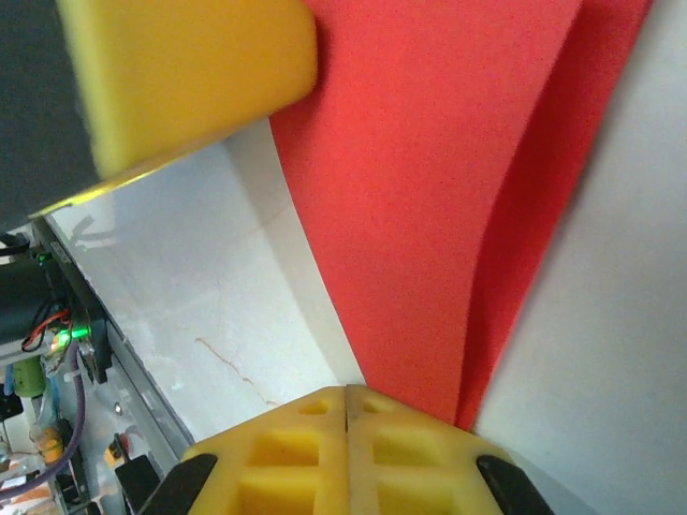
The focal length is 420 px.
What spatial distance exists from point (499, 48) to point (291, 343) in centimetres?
8.3

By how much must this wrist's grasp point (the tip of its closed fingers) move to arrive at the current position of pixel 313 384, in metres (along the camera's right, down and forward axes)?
(-0.008, -0.001, 0.013)

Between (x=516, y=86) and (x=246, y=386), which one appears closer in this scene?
(x=516, y=86)

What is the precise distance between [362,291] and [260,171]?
41mm

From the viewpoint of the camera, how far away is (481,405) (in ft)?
0.23

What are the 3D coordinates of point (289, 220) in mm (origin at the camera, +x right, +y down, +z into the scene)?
(-12, -9, 99)

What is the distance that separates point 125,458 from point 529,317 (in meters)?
0.34

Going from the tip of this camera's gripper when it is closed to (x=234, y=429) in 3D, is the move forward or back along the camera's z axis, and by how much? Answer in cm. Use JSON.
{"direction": "back", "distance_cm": 2.2}

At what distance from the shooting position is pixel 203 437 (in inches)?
7.33

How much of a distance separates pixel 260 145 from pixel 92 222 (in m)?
0.20

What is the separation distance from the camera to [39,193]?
62mm

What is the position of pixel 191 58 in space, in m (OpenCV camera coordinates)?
(-0.022, -0.029, 0.060)

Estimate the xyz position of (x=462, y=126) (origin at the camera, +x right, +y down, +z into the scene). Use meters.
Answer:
(0.017, -0.019, 0.060)

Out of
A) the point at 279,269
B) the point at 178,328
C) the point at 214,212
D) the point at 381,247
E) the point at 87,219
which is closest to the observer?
the point at 381,247

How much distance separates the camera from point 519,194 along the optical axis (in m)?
0.06

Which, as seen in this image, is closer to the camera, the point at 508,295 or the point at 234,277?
the point at 508,295

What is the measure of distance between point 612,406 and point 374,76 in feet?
0.19

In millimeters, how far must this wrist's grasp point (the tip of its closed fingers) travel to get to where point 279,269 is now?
37

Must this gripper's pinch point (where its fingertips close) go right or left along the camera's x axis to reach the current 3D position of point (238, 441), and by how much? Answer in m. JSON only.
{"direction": "left", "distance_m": 0.018}

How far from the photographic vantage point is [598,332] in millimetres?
53

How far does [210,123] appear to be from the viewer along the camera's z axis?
0.213ft

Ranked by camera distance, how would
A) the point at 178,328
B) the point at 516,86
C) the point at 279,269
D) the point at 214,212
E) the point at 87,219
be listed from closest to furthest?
the point at 516,86, the point at 279,269, the point at 214,212, the point at 178,328, the point at 87,219

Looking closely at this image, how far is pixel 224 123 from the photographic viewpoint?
67 millimetres

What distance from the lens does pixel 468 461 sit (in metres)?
0.06

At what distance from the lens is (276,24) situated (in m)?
0.07
